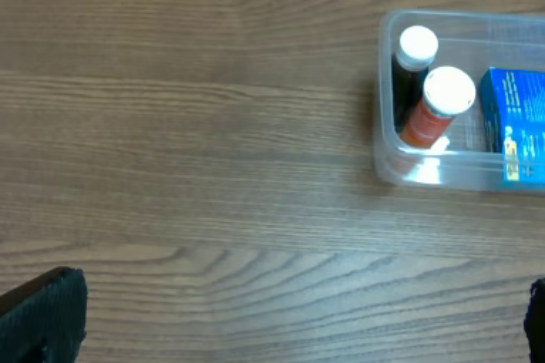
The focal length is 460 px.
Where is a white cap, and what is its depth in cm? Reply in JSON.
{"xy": [419, 43], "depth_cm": 34.9}
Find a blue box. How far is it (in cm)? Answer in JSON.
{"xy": [528, 98], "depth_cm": 42.5}
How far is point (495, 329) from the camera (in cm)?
37.7
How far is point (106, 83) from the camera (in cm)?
45.1
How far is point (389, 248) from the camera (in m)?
0.399
